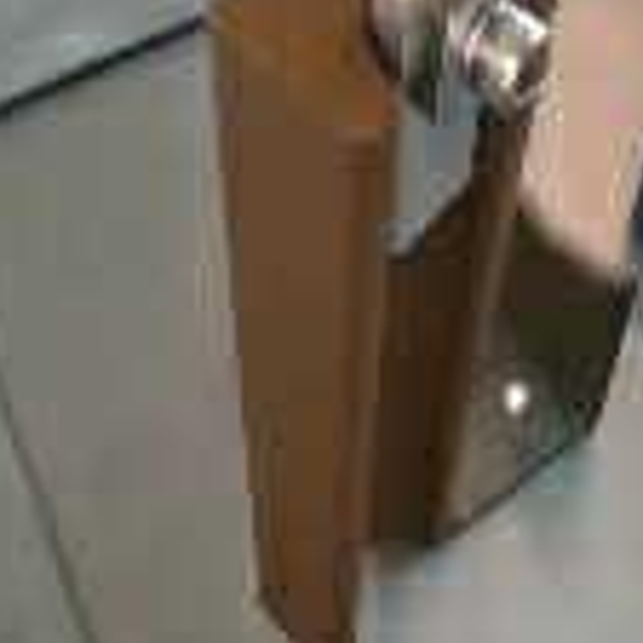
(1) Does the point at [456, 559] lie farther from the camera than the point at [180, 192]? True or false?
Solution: False.
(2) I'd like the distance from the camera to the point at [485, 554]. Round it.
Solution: Around 14 in.
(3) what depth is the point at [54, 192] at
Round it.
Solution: Around 19 in.
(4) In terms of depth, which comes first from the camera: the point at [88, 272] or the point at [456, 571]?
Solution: The point at [456, 571].
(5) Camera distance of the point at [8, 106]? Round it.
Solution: Around 20 in.
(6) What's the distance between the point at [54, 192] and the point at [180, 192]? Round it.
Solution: Around 3 in.
